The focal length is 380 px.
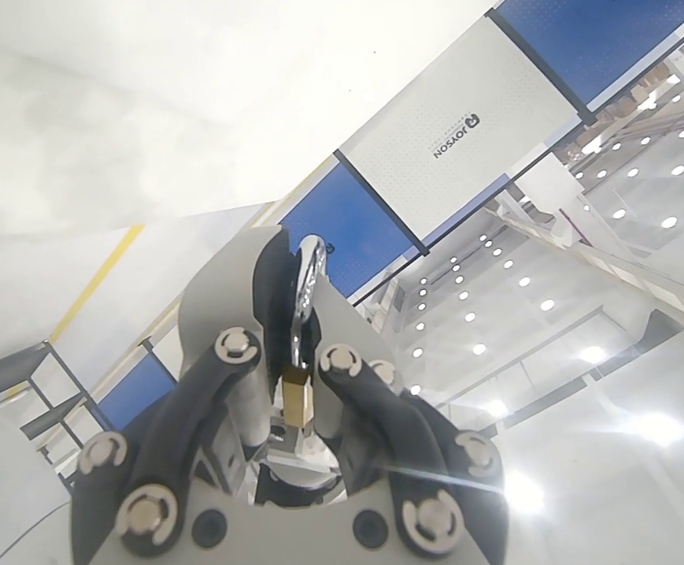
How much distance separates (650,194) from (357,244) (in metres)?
4.643

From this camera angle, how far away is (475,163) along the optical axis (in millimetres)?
3024

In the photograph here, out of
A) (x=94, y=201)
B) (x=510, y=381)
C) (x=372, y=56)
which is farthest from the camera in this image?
(x=510, y=381)

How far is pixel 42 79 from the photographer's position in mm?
144

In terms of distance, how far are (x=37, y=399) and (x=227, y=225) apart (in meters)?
2.157

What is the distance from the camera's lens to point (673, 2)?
2.466 m

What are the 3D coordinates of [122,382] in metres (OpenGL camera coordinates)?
(-2.851, -1.314, -4.606)

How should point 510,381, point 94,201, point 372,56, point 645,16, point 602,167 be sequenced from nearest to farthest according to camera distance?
1. point 94,201
2. point 372,56
3. point 645,16
4. point 510,381
5. point 602,167

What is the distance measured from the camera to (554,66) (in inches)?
107.61

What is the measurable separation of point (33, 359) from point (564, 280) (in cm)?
634.2

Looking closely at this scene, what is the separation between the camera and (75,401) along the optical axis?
213.2 centimetres

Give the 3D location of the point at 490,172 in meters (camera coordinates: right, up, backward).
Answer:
(1.145, 0.847, -3.015)

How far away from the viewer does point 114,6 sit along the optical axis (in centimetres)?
14.1

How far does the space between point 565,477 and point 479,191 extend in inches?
122.99

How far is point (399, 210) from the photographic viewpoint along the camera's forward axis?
3248mm

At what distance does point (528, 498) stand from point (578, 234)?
392.5 centimetres

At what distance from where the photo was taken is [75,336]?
249.7cm

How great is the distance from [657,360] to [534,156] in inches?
102.59

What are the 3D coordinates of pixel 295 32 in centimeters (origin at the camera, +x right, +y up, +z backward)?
(-3.2, 17.8, -25.7)

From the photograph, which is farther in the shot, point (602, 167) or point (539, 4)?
point (602, 167)

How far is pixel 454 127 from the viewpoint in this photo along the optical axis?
117.62 inches

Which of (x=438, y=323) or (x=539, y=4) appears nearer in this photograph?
(x=539, y=4)
